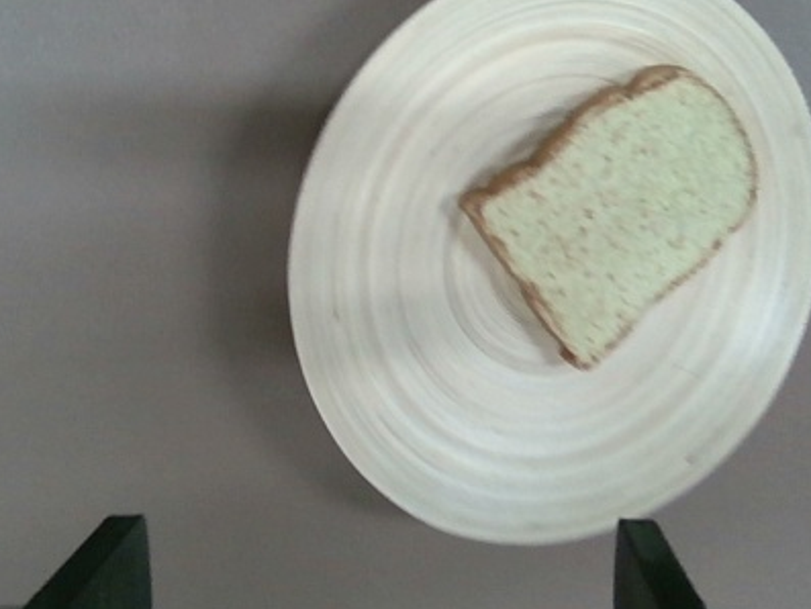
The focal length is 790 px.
Q1. Lining up with the bread — what's the left/right and up/down move for the gripper (cm)?
A1. right: 10.4 centimeters, then up: 6.7 centimeters

Q2. In image space from the wrist cam, does the gripper go up or down toward the whole plate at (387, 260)?
A2. up

